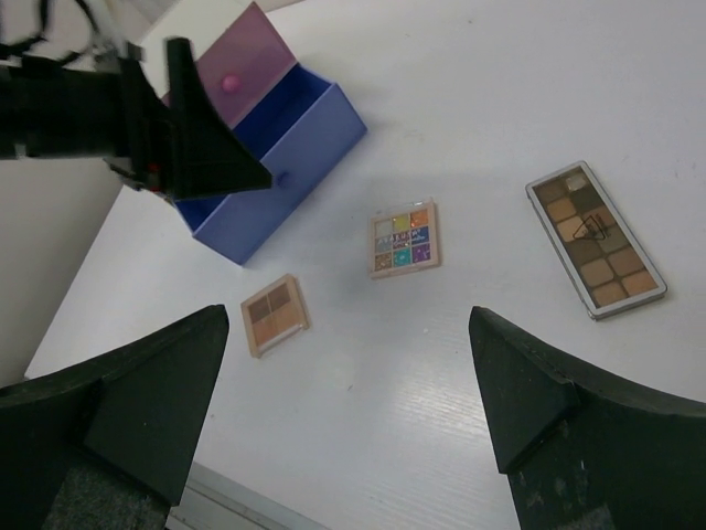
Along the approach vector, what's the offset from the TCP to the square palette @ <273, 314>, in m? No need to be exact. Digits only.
0.17

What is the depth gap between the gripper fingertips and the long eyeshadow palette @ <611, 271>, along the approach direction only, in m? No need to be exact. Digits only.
0.12

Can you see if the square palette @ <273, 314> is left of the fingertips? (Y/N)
Y

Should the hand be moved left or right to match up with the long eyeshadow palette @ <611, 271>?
right

